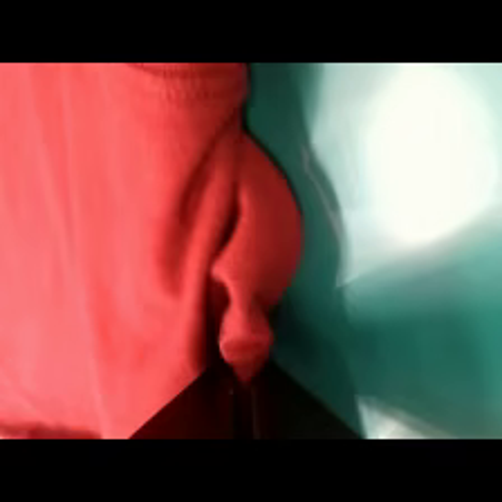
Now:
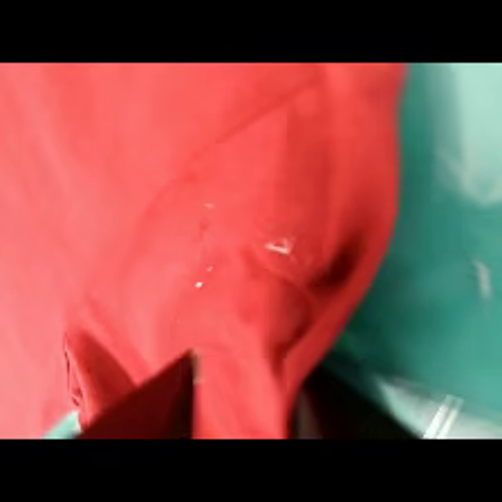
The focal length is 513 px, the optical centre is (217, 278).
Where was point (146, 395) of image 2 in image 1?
on the gripper
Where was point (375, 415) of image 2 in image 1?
on the gripper
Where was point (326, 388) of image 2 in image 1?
on the gripper
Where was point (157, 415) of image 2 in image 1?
on the gripper
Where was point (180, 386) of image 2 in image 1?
on the gripper
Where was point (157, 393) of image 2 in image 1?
on the gripper
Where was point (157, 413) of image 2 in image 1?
on the gripper
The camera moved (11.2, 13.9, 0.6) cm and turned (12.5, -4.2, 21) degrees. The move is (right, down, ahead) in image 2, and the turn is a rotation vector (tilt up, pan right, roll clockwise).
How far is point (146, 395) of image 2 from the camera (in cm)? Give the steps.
In image 1: it moves with the camera, so can't triangulate
Depth by eye ≈ 15.1 cm
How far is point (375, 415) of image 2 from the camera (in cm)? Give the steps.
In image 1: it moves with the camera, so can't triangulate
Depth by eye ≈ 13.6 cm
